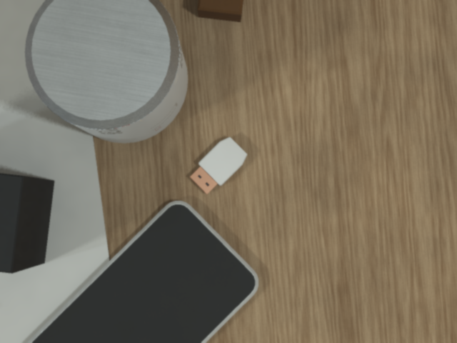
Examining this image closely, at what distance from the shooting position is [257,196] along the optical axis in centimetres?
57.5

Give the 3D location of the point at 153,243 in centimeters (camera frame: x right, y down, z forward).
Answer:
(-4.3, 4.1, 56.5)

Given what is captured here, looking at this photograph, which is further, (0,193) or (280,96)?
(280,96)

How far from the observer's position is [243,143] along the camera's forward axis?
576 millimetres

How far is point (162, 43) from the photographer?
0.467 m

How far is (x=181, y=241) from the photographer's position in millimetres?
565

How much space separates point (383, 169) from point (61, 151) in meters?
0.188

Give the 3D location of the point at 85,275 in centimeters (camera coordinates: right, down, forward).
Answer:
(-8.3, 6.0, 57.3)

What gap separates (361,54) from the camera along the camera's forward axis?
57.8 cm

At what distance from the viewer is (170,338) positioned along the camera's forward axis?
22.18 inches

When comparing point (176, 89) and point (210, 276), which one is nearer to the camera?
point (176, 89)

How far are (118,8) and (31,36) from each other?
4.4 cm

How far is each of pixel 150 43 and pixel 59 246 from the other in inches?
6.35

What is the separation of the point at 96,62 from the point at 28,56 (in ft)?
0.108

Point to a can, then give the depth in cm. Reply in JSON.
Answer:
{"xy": [108, 66], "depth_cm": 46.7}

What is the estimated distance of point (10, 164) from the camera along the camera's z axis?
0.575m

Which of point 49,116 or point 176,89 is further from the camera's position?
point 49,116

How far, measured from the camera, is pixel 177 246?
56.5 cm
